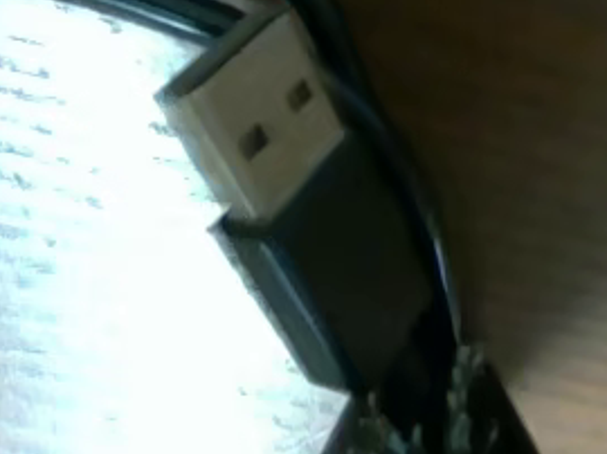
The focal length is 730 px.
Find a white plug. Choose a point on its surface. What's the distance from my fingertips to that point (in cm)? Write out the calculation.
Where the fingertips would meet: pixel (407, 440), depth ≈ 9.5 cm
White plug: pixel (248, 106), depth ≈ 6.5 cm
Forward = object depth − fingertip depth = 6.5 − 9.5 = -3.0 cm
Right of the fingertips ≈ -1.4 cm
Down from the fingertips ≈ -4.1 cm
Distance = √(forward² + right² + down²) = √((-3.0)² + (-1.4)² + (-4.1)²) = 5.3 cm
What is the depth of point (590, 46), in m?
0.074
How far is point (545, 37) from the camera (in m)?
0.073
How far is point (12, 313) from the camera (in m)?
0.090
